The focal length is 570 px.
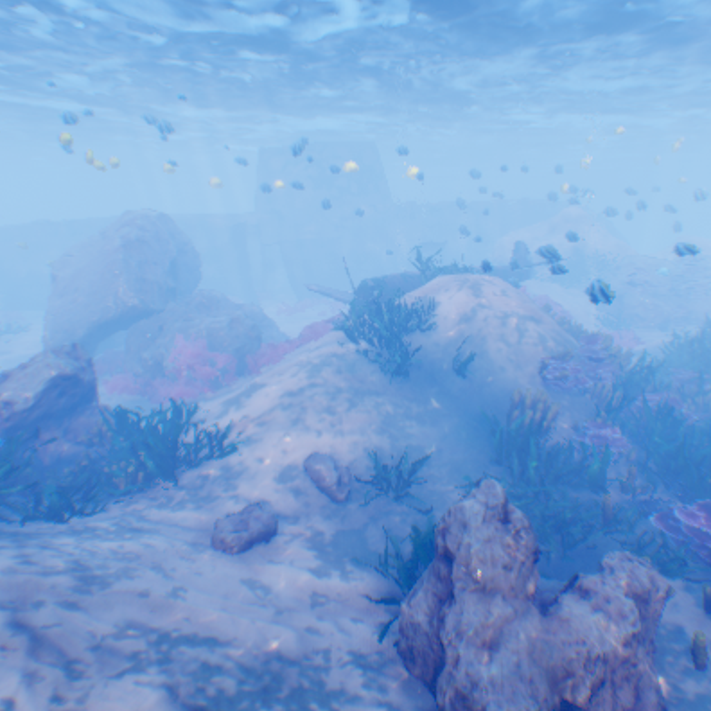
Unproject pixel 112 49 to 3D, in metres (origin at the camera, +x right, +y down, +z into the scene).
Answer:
(-10.27, -13.03, 23.25)

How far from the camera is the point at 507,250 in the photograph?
118ft

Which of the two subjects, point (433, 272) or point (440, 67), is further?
point (440, 67)

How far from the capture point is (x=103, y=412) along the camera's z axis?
13123mm

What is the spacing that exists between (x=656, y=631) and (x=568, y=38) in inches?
858

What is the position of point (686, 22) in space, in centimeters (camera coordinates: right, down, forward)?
(1253, -1256, 1944)

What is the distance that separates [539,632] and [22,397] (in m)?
10.4

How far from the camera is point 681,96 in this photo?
107 ft

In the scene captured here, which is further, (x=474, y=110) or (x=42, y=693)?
(x=474, y=110)

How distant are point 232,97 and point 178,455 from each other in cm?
2728

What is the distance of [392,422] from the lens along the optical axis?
13028 mm

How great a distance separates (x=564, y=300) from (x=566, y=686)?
2475 centimetres

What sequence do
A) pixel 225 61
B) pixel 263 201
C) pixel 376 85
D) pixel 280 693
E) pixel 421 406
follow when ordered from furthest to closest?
pixel 263 201 > pixel 376 85 > pixel 225 61 > pixel 421 406 > pixel 280 693

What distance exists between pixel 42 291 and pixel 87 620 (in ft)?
115

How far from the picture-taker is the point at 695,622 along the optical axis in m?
8.27

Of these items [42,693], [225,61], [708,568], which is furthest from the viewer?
[225,61]

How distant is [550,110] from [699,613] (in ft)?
120

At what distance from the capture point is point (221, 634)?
730 cm

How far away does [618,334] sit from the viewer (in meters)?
24.0

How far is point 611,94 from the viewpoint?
32.0m

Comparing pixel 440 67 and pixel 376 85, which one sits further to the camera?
pixel 376 85

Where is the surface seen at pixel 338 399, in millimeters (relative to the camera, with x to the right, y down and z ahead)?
(-344, 890, 13257)

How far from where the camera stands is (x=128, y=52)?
23759 millimetres
